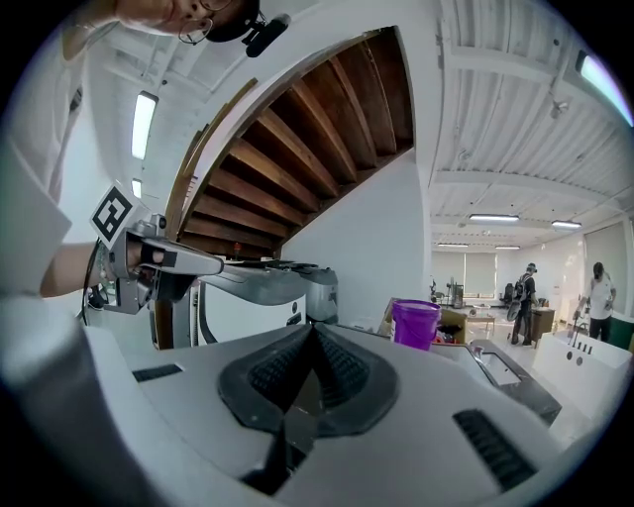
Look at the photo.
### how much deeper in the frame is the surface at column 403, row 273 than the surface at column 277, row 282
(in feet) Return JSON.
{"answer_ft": 2.4}

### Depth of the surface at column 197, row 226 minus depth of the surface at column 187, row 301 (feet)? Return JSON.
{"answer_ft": 2.1}

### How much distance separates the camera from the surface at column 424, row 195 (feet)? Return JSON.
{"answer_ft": 4.6}

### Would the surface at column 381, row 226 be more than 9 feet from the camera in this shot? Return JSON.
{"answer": false}

